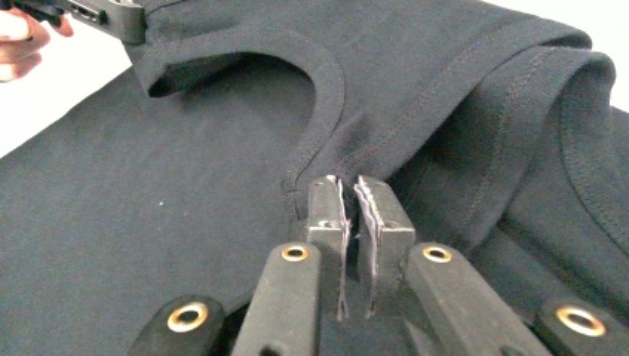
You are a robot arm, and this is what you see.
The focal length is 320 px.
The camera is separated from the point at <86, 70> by 30.7 cm.
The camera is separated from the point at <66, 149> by 24.9 cm.
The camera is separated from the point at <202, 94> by 24.1 cm.
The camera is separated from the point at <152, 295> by 16.6 cm.
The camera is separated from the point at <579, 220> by 12.3 cm.
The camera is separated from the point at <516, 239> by 12.2 cm.
